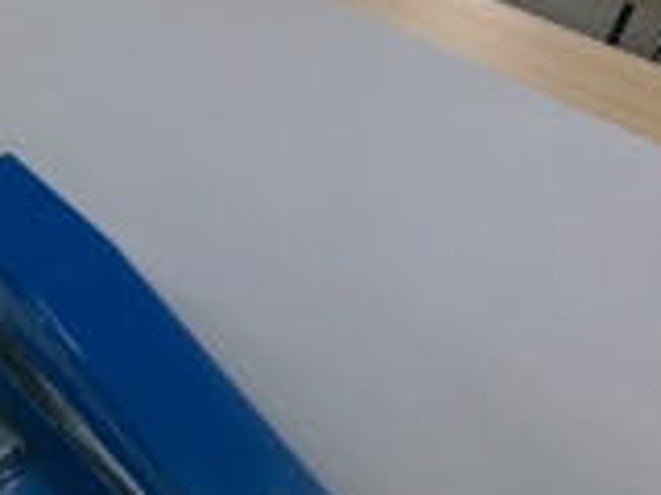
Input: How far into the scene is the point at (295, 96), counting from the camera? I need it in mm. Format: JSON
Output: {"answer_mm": 339}
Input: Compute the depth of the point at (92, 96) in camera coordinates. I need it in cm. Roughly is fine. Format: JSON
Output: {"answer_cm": 32}
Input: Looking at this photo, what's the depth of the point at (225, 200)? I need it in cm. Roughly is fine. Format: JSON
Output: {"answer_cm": 29}
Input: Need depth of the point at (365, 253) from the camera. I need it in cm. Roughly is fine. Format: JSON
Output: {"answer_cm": 28}
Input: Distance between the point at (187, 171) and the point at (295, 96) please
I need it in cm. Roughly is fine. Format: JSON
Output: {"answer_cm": 6}
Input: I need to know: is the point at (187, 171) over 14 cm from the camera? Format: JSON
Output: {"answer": true}
